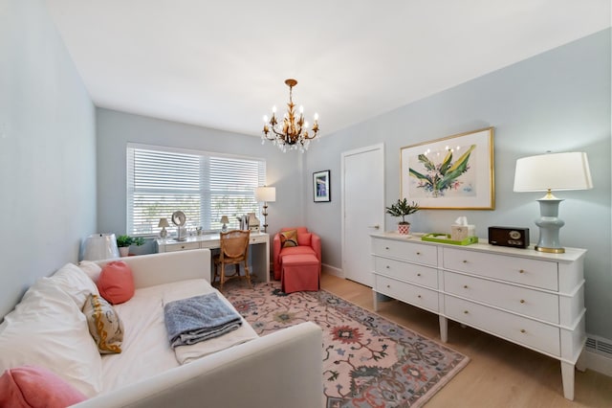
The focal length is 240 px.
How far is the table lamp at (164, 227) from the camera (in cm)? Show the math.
Edge pixels: (163, 217), (163, 238)
Physical span ≈ 27.8 cm
Span in pixels = 238 - 217 = 21 px
Distance from the camera = focal length * physical span / span in pixels = 240 * 27.8 / 21 = 317.7 cm
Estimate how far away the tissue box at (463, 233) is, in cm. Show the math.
Edge pixels: (450, 232), (474, 232)
Physical span ≈ 21.2 cm
Span in pixels = 474 - 450 = 24 px
Distance from the camera = focal length * physical span / span in pixels = 240 * 21.2 / 24 = 212.0 cm
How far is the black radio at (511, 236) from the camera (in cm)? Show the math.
Edge pixels: (488, 236), (529, 238)
Physical span ≈ 31.7 cm
Span in pixels = sqrt((529 - 488)^2 + (238 - 236)^2) = 41 px
Distance from the camera = focal length * physical span / span in pixels = 240 * 31.7 / 41 = 185.6 cm
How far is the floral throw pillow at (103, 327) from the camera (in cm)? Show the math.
Edge pixels: (89, 294), (118, 353)
Physical span ≈ 35.8 cm
Span in pixels = sqrt((118 - 89)^2 + (353 - 294)^2) = 66 px
Distance from the camera = focal length * physical span / span in pixels = 240 * 35.8 / 66 = 130.2 cm
